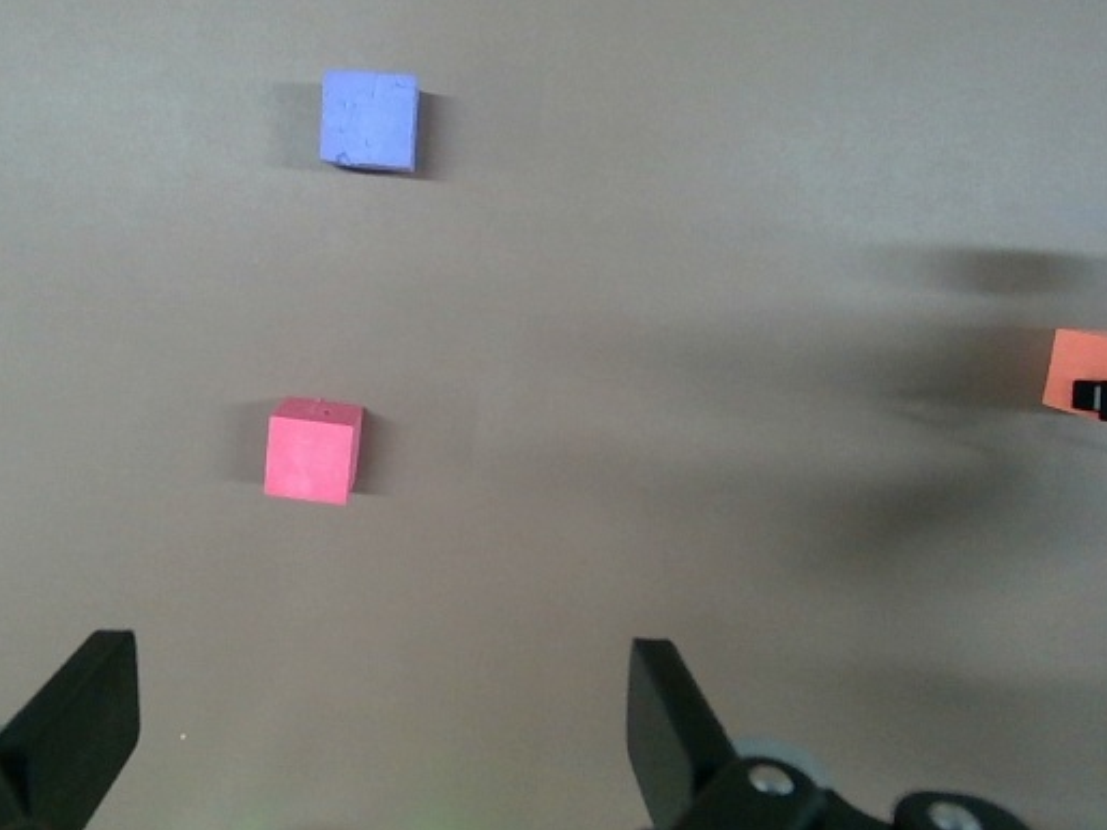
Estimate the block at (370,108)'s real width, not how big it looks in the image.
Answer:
0.061m
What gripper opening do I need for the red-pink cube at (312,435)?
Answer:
0.064m
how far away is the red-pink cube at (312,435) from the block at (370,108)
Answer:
0.225m
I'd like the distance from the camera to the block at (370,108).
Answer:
0.545m
